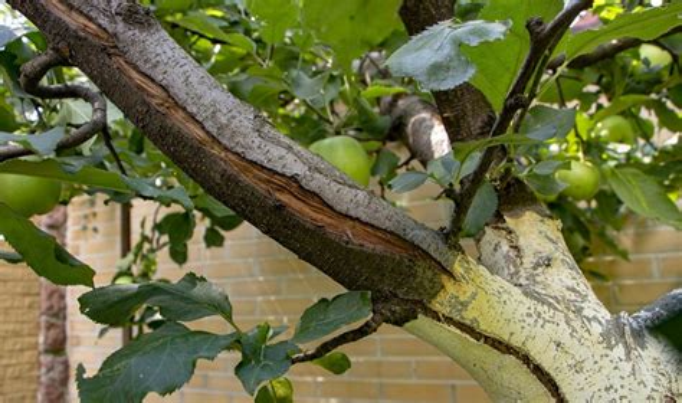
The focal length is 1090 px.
[request] I'd like to know the width of the small branch at (341, 340). Measure in cm. Answer in JSON.
[reply] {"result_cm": 0.7}
[request] Sanity check: how long is the green leaf at (160, 297) really? Measure in cm. Answer in JSON.
[reply] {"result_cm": 9.5}
[request] How far off is the thin twig at (112, 150) from the green leaf at (160, 297)? Measure in cm. Answer in JSON.
[reply] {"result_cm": 20.7}
